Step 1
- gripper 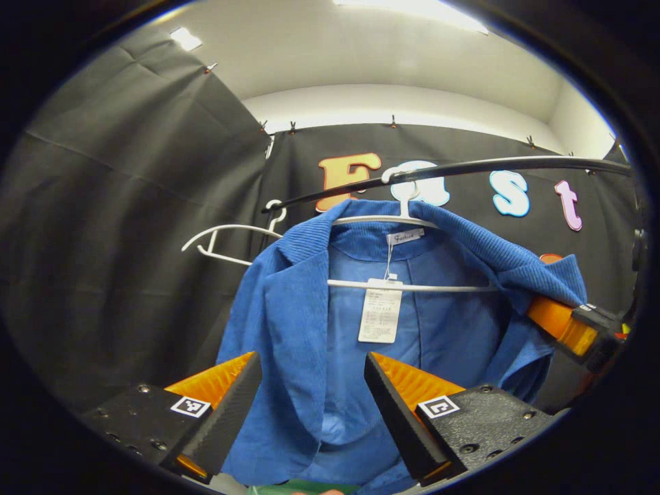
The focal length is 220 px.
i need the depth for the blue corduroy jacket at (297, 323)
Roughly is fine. From the lens, the blue corduroy jacket at (297, 323) is about 205 mm away.
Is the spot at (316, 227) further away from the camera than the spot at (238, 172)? No
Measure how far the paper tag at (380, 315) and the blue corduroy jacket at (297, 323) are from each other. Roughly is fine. The distance of the paper tag at (380, 315) from the blue corduroy jacket at (297, 323) is about 110 mm.
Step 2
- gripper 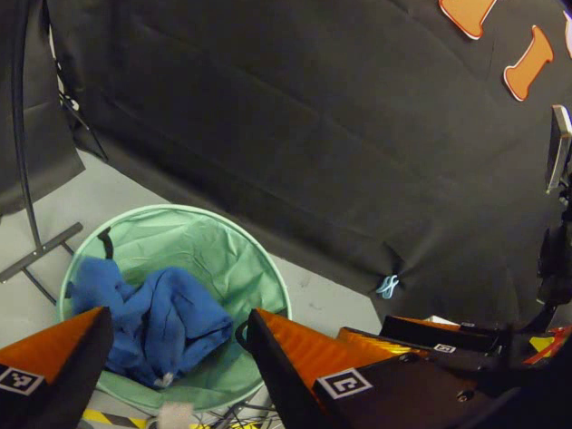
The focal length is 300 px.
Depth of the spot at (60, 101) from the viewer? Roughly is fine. Along the camera's viewing axis, the spot at (60, 101) is 336 mm out.
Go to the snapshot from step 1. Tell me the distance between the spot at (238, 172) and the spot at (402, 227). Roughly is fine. The spot at (402, 227) lies at a distance from the spot at (238, 172) of about 870 mm.
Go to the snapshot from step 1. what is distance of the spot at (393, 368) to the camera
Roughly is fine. The spot at (393, 368) has a depth from the camera of 120 mm.
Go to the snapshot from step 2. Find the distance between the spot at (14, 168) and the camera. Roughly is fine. The distance between the camera and the spot at (14, 168) comes out to 331 mm.
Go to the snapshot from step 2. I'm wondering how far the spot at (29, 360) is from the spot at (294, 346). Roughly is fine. The Euclidean distance from the spot at (294, 346) to the spot at (29, 360) measures 102 mm.
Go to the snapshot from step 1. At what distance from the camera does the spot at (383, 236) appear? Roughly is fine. The spot at (383, 236) lies at roughly 291 mm from the camera.
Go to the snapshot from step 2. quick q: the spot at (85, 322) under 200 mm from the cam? Yes
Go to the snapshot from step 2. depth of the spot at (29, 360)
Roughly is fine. The spot at (29, 360) sits 58 mm from the camera.
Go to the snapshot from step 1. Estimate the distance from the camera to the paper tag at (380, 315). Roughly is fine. The camera depth at the paper tag at (380, 315) is 258 mm.
